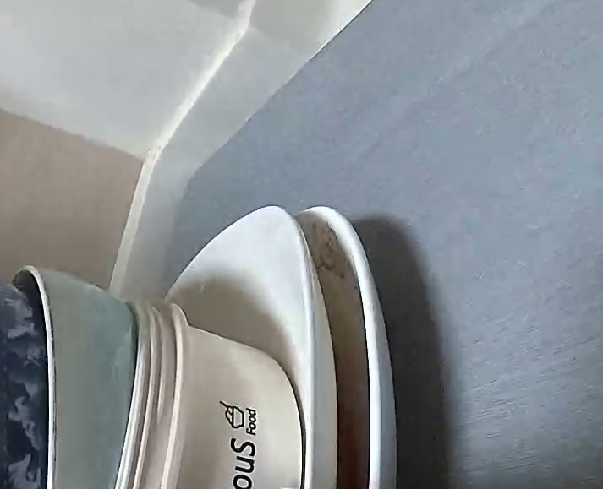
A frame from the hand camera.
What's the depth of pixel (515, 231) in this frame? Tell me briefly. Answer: Depth: 0.162 m.
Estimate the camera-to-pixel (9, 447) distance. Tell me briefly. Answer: It's roughly 0.119 m from the lens.
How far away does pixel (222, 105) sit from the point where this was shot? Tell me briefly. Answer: About 0.398 m.
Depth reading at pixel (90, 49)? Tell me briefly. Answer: Pixel (90, 49) sits about 0.377 m away.
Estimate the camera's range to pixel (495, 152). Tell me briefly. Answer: That's 0.185 m.
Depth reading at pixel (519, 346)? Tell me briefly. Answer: It's about 0.142 m away.
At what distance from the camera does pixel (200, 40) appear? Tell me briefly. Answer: 0.369 m from the camera.
